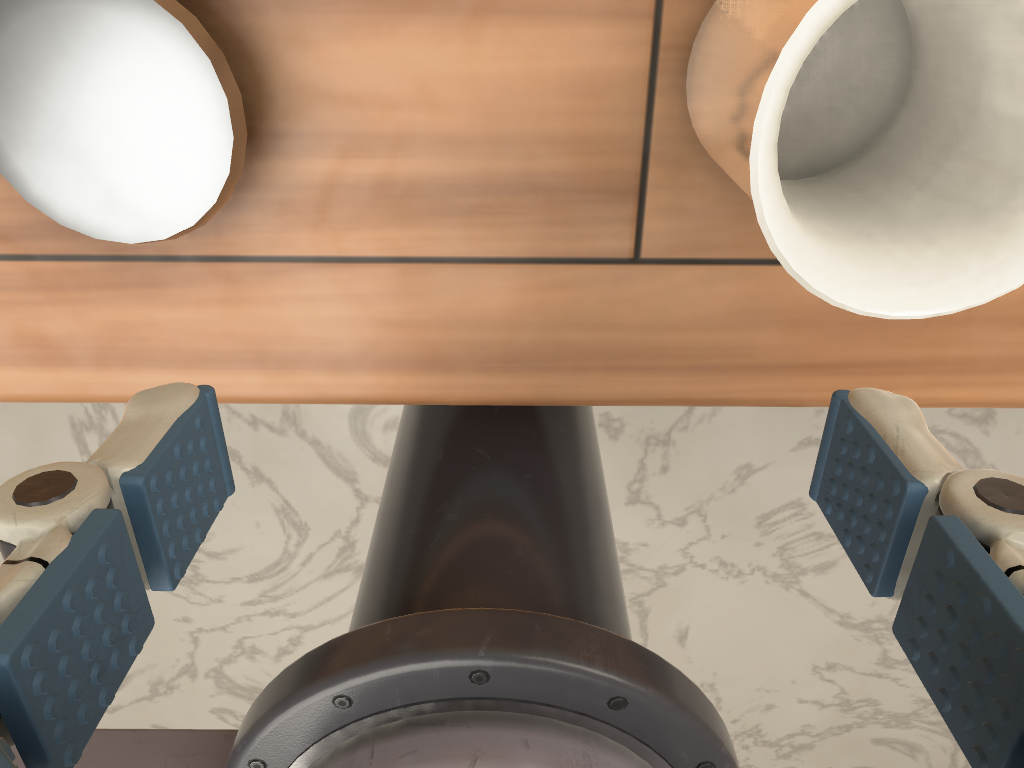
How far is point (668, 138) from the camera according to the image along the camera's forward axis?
240 millimetres

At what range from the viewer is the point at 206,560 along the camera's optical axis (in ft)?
4.51

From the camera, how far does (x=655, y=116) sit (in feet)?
0.78

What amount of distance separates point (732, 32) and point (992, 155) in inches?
2.71

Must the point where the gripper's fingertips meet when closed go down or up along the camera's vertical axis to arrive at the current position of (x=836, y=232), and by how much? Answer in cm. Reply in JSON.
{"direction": "up", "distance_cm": 4.8}

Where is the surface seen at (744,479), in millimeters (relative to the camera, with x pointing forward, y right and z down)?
(1285, 386, 159)

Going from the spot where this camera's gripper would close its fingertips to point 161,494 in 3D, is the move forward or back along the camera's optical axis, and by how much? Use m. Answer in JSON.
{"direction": "back", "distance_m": 0.024}

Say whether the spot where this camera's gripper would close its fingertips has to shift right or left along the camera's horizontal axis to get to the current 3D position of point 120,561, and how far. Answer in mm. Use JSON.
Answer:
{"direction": "left", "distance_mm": 55}

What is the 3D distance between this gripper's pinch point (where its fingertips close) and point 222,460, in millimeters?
54

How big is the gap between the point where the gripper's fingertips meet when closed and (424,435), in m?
0.24

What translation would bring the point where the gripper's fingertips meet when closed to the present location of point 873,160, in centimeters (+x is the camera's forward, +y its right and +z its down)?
(9.0, 10.6, -7.6)

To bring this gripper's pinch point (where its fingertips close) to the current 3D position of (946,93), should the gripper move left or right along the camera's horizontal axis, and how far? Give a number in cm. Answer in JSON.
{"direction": "right", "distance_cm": 11.5}

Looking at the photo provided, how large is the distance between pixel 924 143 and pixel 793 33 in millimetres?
94

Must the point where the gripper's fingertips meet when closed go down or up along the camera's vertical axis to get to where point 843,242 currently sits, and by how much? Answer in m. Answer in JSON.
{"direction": "up", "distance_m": 0.044}

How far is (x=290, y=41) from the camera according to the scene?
227 mm

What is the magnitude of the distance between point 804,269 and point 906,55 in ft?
0.35

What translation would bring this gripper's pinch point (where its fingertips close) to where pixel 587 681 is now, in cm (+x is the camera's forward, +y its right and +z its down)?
(7.3, 1.9, 7.2)

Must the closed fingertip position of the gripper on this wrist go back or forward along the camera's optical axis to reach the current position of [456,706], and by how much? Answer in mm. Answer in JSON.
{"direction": "forward", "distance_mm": 76}

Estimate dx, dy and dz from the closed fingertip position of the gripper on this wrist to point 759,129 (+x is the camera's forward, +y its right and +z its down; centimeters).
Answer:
(1.0, 4.6, -5.9)

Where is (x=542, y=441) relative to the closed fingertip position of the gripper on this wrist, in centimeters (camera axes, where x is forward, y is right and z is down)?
(21.7, 1.2, 1.7)
